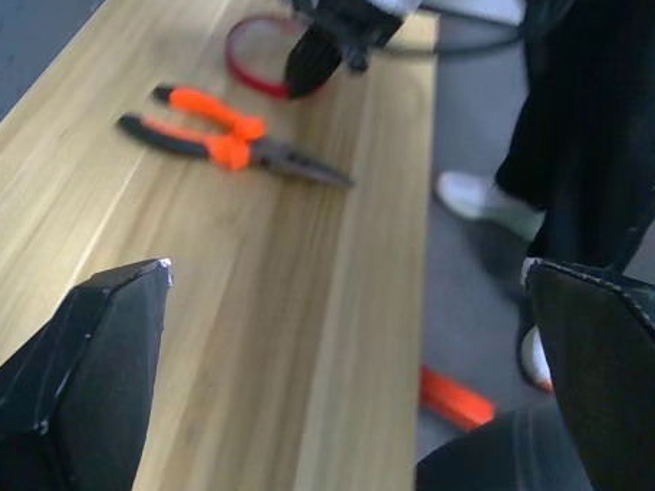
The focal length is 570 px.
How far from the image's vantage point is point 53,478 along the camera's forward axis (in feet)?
0.20

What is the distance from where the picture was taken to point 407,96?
18.56 inches

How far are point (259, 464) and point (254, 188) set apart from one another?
178mm

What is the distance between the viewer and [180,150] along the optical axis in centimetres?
37.2

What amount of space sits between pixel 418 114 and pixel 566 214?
1.938 ft

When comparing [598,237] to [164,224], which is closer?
[164,224]

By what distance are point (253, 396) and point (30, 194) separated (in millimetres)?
182

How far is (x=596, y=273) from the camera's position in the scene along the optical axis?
0.09m

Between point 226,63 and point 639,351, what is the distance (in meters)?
0.43

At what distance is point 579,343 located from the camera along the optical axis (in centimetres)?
8.9

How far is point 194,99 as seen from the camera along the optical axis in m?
0.40

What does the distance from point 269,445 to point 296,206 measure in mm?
157

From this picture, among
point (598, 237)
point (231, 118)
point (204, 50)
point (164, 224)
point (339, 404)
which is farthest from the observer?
point (598, 237)

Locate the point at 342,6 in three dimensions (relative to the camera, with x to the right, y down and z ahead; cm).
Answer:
(0.9, -14.7, 34.3)

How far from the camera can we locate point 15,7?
1.149ft

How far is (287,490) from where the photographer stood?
261 mm

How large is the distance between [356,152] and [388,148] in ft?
0.09

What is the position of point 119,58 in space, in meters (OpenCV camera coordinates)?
(-0.161, -0.146, 0.427)

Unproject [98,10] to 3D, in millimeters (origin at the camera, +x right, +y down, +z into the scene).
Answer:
(-192, -198, 460)

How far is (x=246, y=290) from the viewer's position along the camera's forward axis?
0.32 meters

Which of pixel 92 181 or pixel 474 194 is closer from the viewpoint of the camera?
pixel 92 181

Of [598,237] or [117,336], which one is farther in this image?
[598,237]

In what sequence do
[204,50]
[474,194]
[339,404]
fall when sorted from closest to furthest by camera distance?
[339,404] < [204,50] < [474,194]
